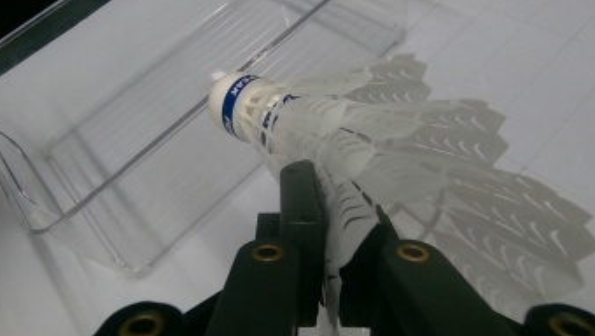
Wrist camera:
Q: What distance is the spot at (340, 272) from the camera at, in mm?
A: 81 millimeters.
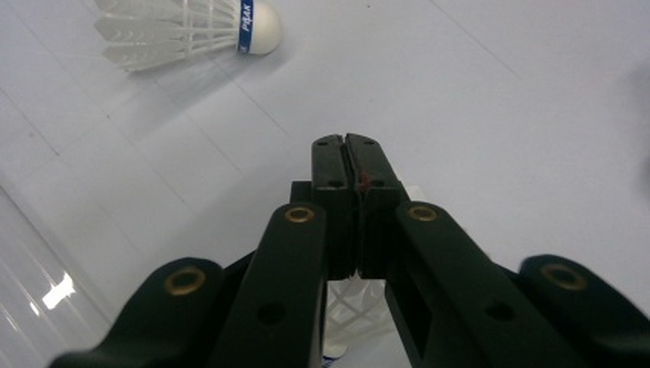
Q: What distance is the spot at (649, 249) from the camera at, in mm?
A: 169 millimeters.
